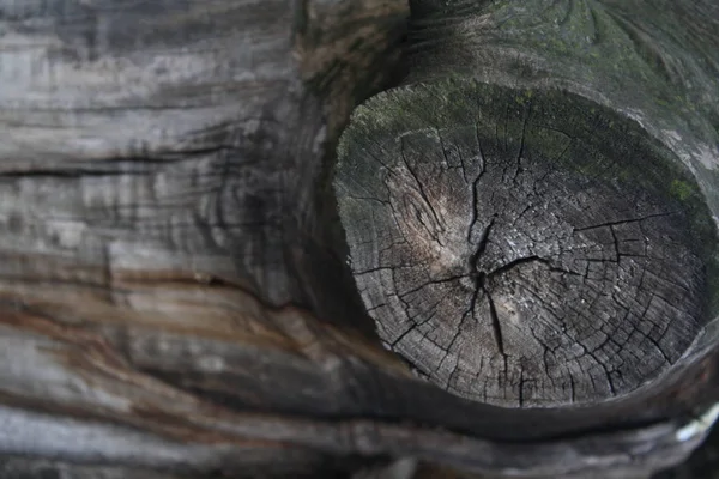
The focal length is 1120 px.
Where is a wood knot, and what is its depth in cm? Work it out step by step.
Position in the image: (523, 243)
Edges: (343, 153), (699, 329)
Size in the image = √((699 − 343)² + (329 − 153)²) = 397 px
Real size ≈ 12.5 cm
Distance from the camera = focal length × real size / size in the image = 1120 × 12.5 / 397 = 35.3 cm
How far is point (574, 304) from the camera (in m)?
0.356
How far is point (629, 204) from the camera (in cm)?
33.5
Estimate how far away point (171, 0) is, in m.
0.445
